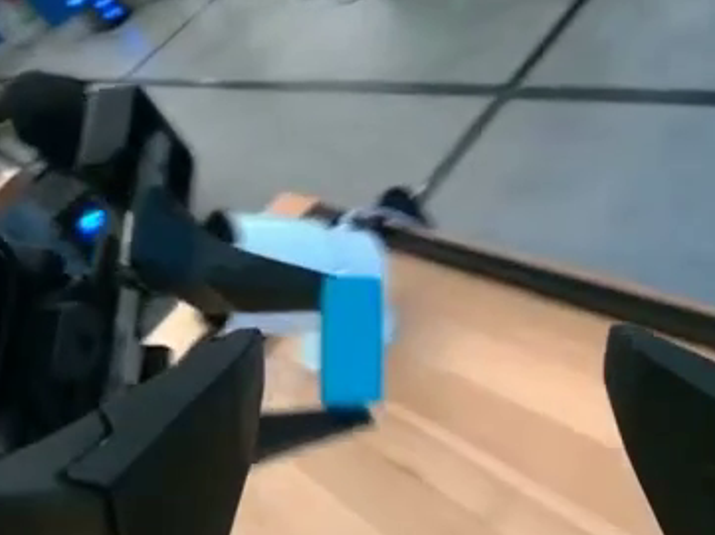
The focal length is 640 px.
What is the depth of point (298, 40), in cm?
377.4
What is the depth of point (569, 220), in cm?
180.4
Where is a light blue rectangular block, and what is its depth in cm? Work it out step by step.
Pixel: (351, 371)
Endpoints: (352, 278), (352, 407)
Apparent span = 407 - 278 = 129 px
Real span ≈ 3.5 cm
Distance = focal length · real span / apparent span = 640 · 3.5 / 129 = 17.4 cm
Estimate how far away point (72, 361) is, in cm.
19.4
